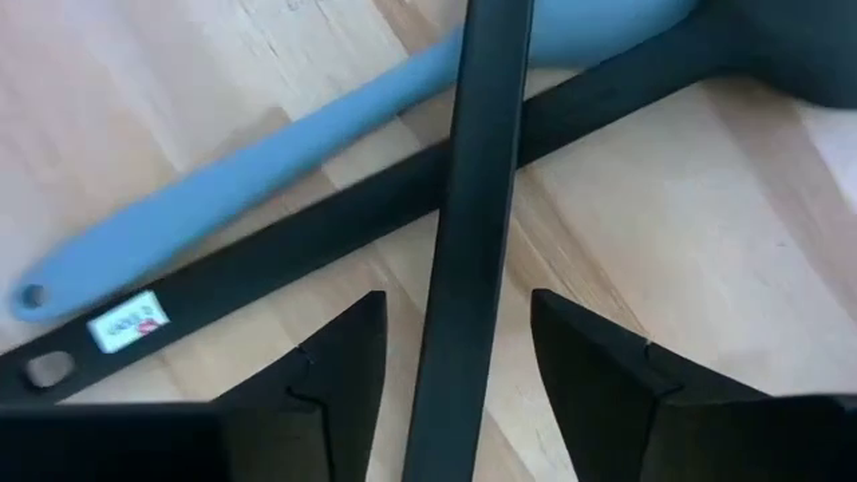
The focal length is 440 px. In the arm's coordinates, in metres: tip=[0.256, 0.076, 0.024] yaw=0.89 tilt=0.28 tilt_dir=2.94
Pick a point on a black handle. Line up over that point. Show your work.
Black handle: pixel (472, 229)
Going straight down, the gripper lands at: (469, 299)
Offset right in the image ≈ 0.001 m
Offset up in the image ≈ 0.020 m
Image right, in the arm's axes = (cos(yaw), sin(yaw)) = (cos(0.89), sin(0.89)) = (0.629, 0.777)
Image up, in the arm's axes = (-sin(yaw), cos(yaw)) = (-0.777, 0.629)
Move = offset right * image right + offset up * image up = 0.001 * (0.629, 0.777) + 0.020 * (-0.777, 0.629) = (-0.015, 0.013) m
New position = tip + move = (0.256, 0.076) + (-0.015, 0.013) = (0.241, 0.089) m
Distance to move = sqrt((-0.015)^2 + 0.013^2) = 0.01985 m
Lined up already (within 0.02 m)? 0.01985 < 0.02, so yes
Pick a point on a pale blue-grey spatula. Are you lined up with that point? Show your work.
Pale blue-grey spatula: pixel (241, 188)
Going straight down, the gripper lands at: (469, 299)
Offset right in the image ≈ -0.073 m
Offset up in the image ≈ 0.031 m
Image right, in the arm's axes = (cos(yaw), sin(yaw)) = (cos(0.89), sin(0.89)) = (0.629, 0.777)
Image up, in the arm's axes = (-sin(yaw), cos(yaw)) = (-0.777, 0.629)
Move = offset right * image right + offset up * image up = -0.073 * (0.629, 0.777) + 0.031 * (-0.777, 0.629) = (-0.070, -0.037) m
New position = tip + move = (0.256, 0.076) + (-0.070, -0.037) = (0.186, 0.039) m
Distance to move = sqrt((-0.070)^2 + (-0.037)^2) = 0.079 m
Lined up (within 0.02 m)? 0.079 >= 0.02, so no
